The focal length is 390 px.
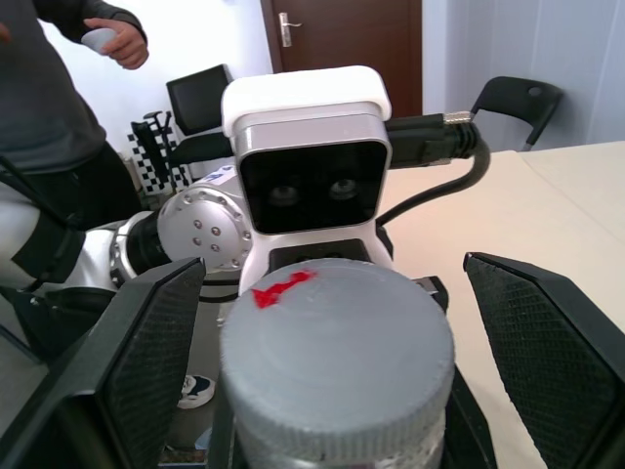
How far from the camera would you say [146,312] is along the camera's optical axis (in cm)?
6.8

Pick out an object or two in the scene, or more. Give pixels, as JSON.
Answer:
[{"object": "person", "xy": [60, 78]}]

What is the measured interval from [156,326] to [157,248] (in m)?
0.181

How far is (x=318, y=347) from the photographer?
65mm

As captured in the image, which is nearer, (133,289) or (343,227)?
(133,289)

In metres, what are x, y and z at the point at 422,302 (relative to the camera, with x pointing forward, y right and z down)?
(0.072, 0.022, 0.013)

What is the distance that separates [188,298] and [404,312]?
4.9cm

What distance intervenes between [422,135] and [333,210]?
0.036 metres

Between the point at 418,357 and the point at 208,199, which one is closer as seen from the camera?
the point at 418,357

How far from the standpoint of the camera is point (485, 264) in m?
0.093

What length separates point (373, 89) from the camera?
0.102 m

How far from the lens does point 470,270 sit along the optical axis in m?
0.102

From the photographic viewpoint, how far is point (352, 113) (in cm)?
10.0

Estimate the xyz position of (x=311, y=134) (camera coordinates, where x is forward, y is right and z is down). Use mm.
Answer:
(98, 2, -25)

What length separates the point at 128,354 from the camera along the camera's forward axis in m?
0.061

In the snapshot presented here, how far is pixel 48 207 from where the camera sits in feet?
0.853

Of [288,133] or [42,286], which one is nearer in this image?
[288,133]

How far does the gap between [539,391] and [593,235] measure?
431 millimetres
